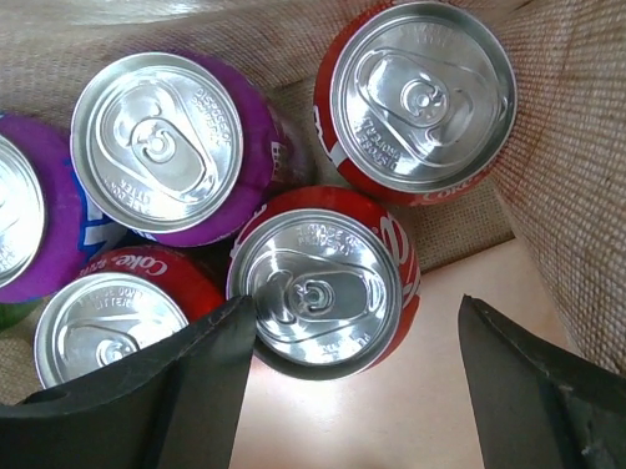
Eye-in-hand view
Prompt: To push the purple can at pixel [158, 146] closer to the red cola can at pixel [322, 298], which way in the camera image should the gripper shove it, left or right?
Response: right

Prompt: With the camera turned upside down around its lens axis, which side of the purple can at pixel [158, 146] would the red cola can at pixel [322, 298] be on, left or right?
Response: left

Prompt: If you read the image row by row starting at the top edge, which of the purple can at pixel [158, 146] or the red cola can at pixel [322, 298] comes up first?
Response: the purple can

